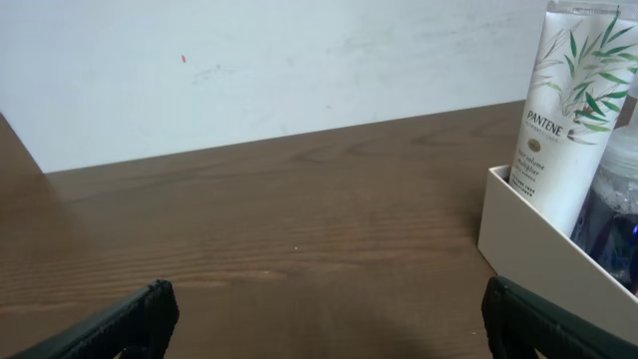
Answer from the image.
[INFO] gripper nearer the bottle @ x=613, y=213 vs the tube @ x=573, y=100: tube
